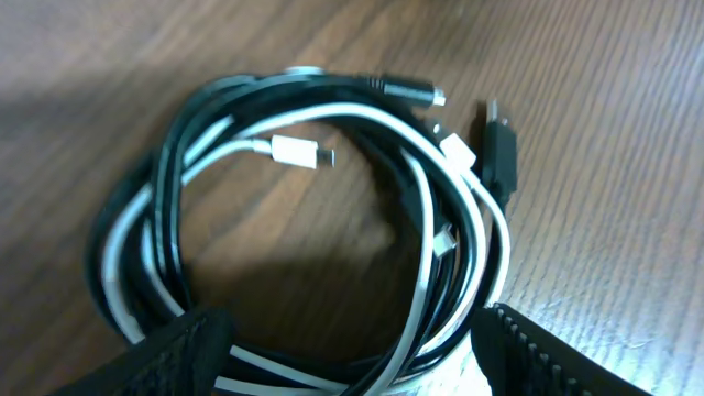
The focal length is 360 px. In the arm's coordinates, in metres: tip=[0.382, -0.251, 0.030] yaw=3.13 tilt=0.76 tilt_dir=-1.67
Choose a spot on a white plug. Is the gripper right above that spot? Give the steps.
White plug: at (294, 149)
Where the gripper would land: (343, 320)
Offset right in the picture ≈ -0.021 m
Offset up in the picture ≈ 0.063 m
Picture right, in the arm's axes = (cos(yaw), sin(yaw)) = (cos(3.13), sin(3.13)) = (-1.000, 0.012)
Picture up, in the arm's axes = (-sin(yaw), cos(yaw)) = (-0.012, -1.000)
Move = offset right * picture right + offset up * picture up = -0.021 * (-1.000, 0.012) + 0.063 * (-0.012, -1.000) = (0.020, -0.063) m
Target = tip + move = (0.382, -0.251) + (0.020, -0.063) = (0.402, -0.314) m
Distance to move = sqrt(0.020^2 + (-0.063)^2) = 0.066 m
Lined up (within 0.02 m)? 0.066 >= 0.02, so no
